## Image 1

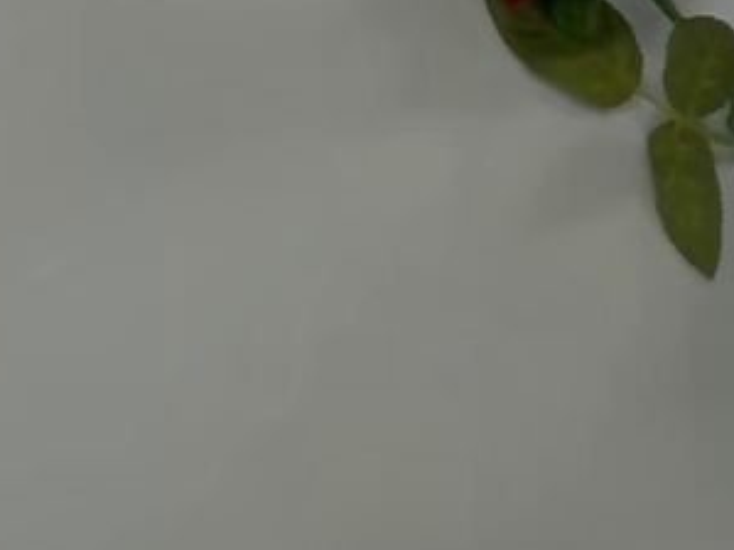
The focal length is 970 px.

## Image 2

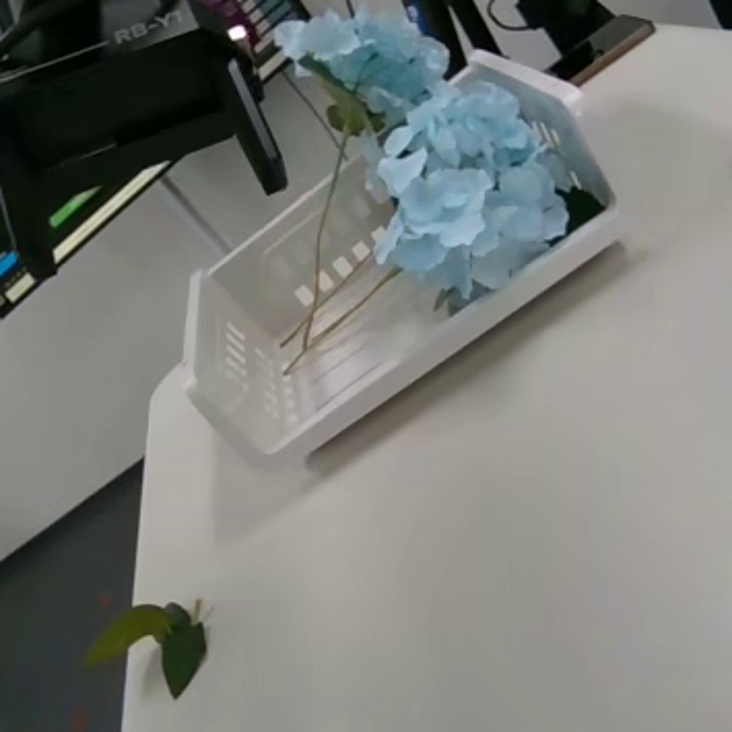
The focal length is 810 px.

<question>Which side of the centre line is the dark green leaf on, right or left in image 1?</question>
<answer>right</answer>
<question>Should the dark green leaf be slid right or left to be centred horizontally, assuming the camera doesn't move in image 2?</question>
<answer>right</answer>
